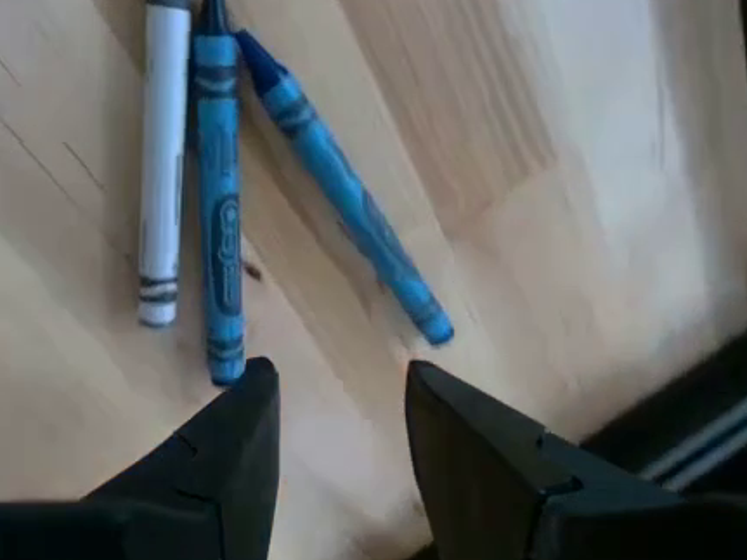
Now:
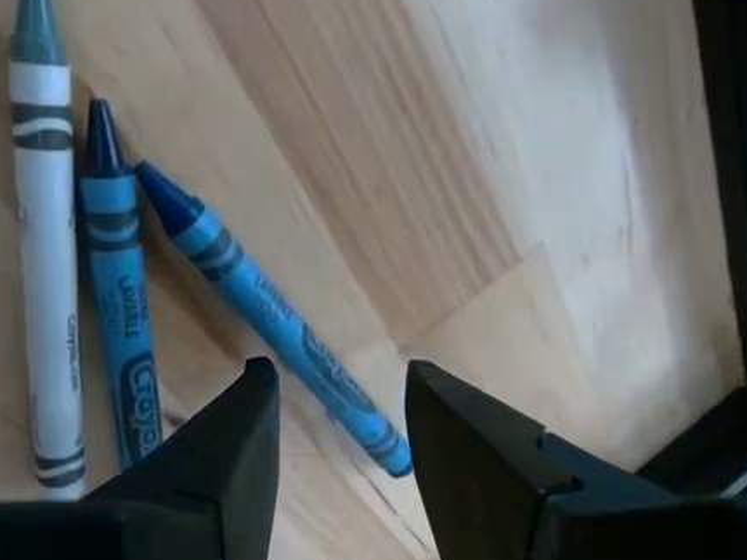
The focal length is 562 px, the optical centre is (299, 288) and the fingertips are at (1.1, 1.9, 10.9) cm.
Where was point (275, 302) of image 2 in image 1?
[342, 163]
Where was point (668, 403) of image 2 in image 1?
[696, 321]
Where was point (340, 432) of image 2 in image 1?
[388, 296]
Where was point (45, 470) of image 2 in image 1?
[146, 288]
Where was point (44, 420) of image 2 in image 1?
[149, 245]
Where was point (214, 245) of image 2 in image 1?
[294, 105]
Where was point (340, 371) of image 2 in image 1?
[394, 240]
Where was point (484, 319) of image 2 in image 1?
[522, 214]
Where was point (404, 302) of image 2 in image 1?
[451, 184]
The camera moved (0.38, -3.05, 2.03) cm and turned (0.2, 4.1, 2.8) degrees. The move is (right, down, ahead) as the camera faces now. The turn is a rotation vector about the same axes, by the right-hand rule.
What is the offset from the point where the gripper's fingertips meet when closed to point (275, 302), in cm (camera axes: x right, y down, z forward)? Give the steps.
In image 1: (342, 163)
Lens distortion: small
Corrected for the turn = (342, 163) rotated by (-0.2, -4.1, -2.8) degrees = (296, 164)
Parallax in y = 164 - 302 = -138 px
Pixels from centre = 164 - 288 = -124 px
Depth = (focal length * move down - pixels from centre * move ahead) / parallax = (562 * (-3.05) - (-124) * 2.03) / (-138) = (-1714.1 - (-251.72)) / (-138) = -1462.38 / (-138) = 10.6 cm
Right of the camera = (x - centre x) * depth / focal length = (275 - 299) * 10.6 / 562 = -0.5 cm
Down from the camera = (y - centre y) * depth / focal length = (302 - 288) * 10.6 / 562 = 0.3 cm
Offset = (right, down, depth) - fingertips = (-0.5, 0.3, 10.6) - (1.1, 1.9, 10.9) = (-1.6, -1.6, -0.3) cm
Between the fingers? maybe
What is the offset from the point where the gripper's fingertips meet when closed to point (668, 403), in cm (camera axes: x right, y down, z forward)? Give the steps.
In image 1: (696, 321)
Lens distortion: small
Corrected for the turn = (696, 321) rotated by (-0.2, -4.1, -2.8) degrees = (640, 304)
Parallax in y = 304 - 403 = -99 px
Pixels from centre = 304 - 288 = 16 px
Depth = (focal length * move down - pixels from centre * move ahead) / parallax = (562 * (-3.05) - 16 * 2.03) / (-99) = (-1714.1 - 32.48) / (-99) = -1746.58 / (-99) = 17.6 cm
Right of the camera = (x - centre x) * depth / focal length = (668 - 299) * 17.6 / 562 = 11.6 cm
Down from the camera = (y - centre y) * depth / focal length = (403 - 288) * 17.6 / 562 = 3.6 cm
Offset = (right, down, depth) - fingertips = (11.6, 3.6, 17.6) - (1.1, 1.9, 10.9) = (10.5, 1.7, 6.7) cm
Between the fingers? no
